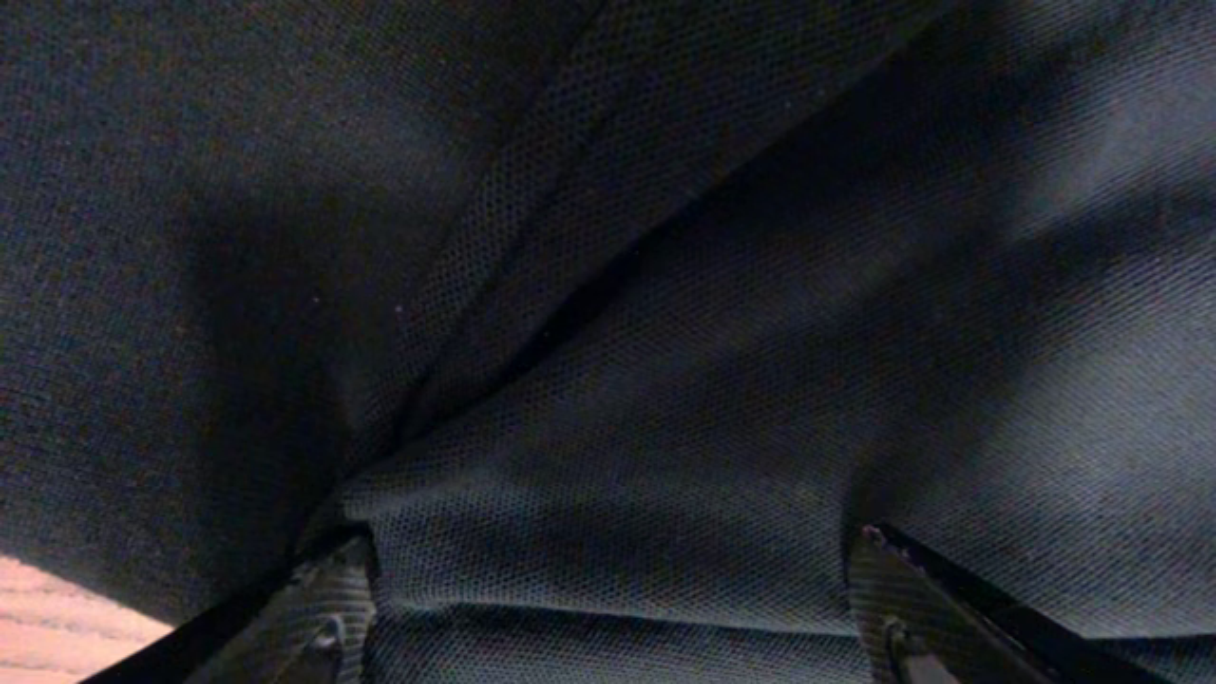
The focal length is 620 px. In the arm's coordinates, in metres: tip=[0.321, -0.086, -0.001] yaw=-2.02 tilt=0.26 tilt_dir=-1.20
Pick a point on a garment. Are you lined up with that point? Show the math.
Garment: pixel (614, 291)
Going straight down, the gripper lands at: (600, 541)
Error right in the picture ≈ 0.003 m
Error up in the picture ≈ 0.040 m
Picture right, in the arm's axes = (cos(yaw), sin(yaw)) = (cos(-2.02), sin(-2.02)) = (-0.434, -0.901)
Picture up, in the arm's axes = (-sin(yaw), cos(yaw)) = (0.901, -0.434)
Move = error right × picture right + error up × picture up = 0.003 × (-0.434, -0.901) + 0.040 × (0.901, -0.434) = (0.035, -0.020) m
Goal = tip + move = (0.321, -0.086) + (0.035, -0.020) = (0.356, -0.106) m
Distance to move = √(0.035² + (-0.020)²) = 0.040 m
Lined up (within 0.02 m)? 0.040 ≥ 0.02, so no
